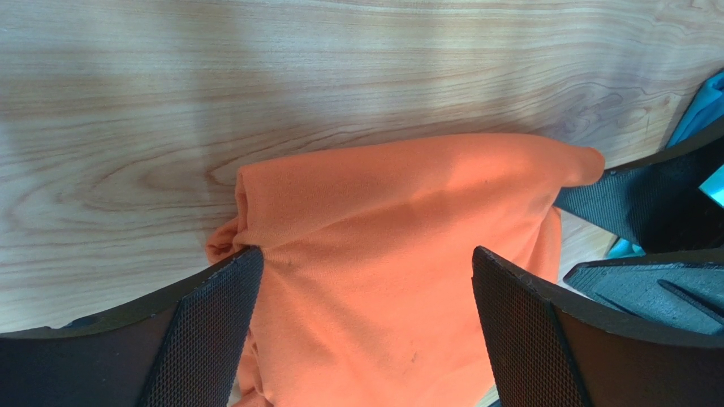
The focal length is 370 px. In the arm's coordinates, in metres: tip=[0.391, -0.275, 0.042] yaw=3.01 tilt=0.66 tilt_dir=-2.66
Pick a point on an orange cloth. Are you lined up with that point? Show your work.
Orange cloth: at (368, 219)
Going straight down, the gripper lands at: (351, 240)
Error right in the picture ≈ 0.009 m
Error up in the picture ≈ 0.007 m
Picture right, in the arm's axes = (cos(yaw), sin(yaw)) = (cos(3.01), sin(3.01)) = (-0.991, 0.131)
Picture up, in the arm's axes = (-sin(yaw), cos(yaw)) = (-0.131, -0.991)
Move = error right × picture right + error up × picture up = 0.009 × (-0.991, 0.131) + 0.007 × (-0.131, -0.991) = (-0.010, -0.006) m
Goal = tip + move = (0.391, -0.275) + (-0.010, -0.006) = (0.381, -0.281) m
Length of the move = √((-0.010)² + (-0.006)²) = 0.012 m
Lined up (within 0.02 m)? 0.012 < 0.02, so yes
